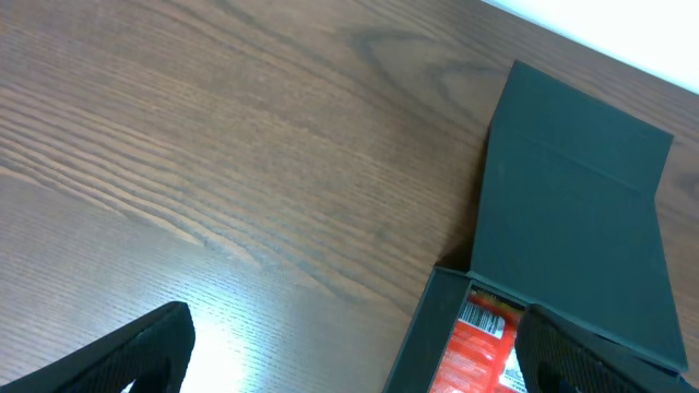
Q1. Along the gripper's pointing direction, would the box at pixel <566, 254> lie beyond a 4 in advance?
A1. yep

Q2. If I wanted my jaws lined up with the box at pixel <566, 254>, how far would I slide sideways in inches? Round it. Leave out the unit. Positive means left.
A2. -8

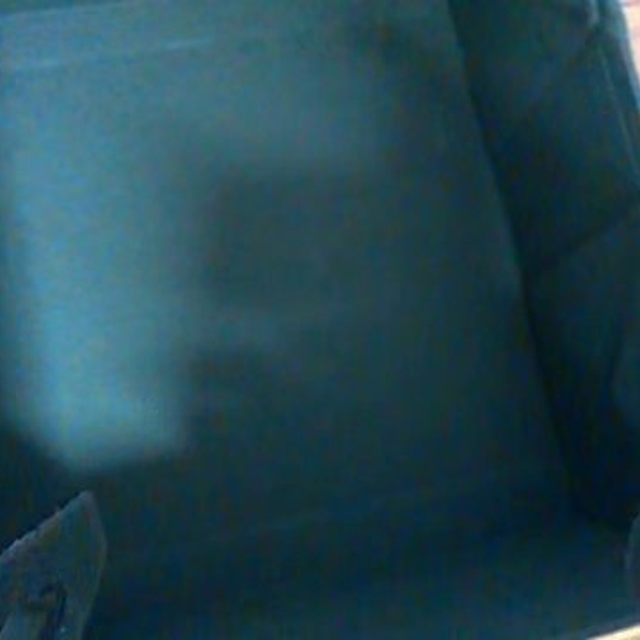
Q3. Along the gripper's pointing direction, would the box at pixel <240, 256> lie beyond a 3 in advance?
A3. yep

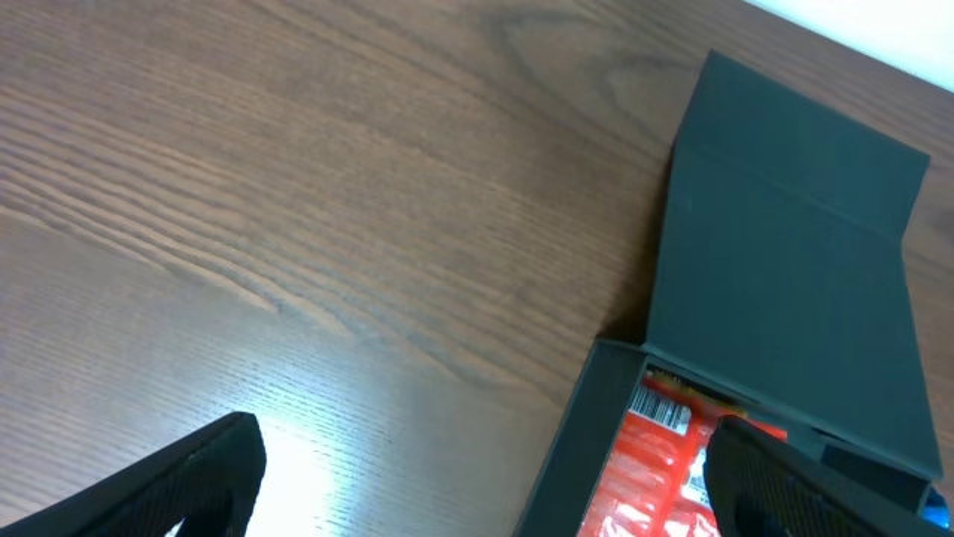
Q4. Along the gripper's pointing direction, would the box at pixel <780, 327> lie beyond a 4 in advance?
A4. yep

